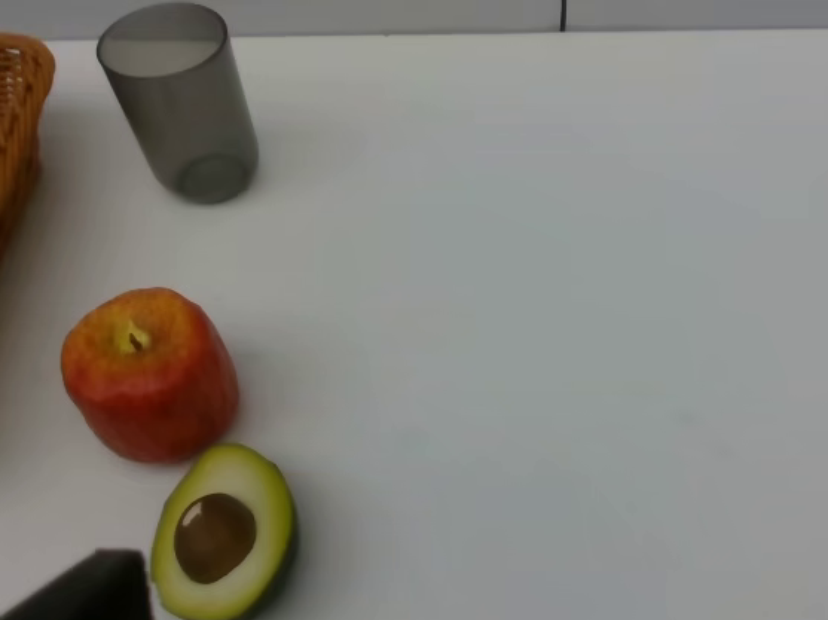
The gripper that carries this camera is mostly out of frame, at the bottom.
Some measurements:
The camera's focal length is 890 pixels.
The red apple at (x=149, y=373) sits 31.2 cm from the gripper's fingertips.
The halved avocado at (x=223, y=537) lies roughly 27.3 cm from the fingertips.
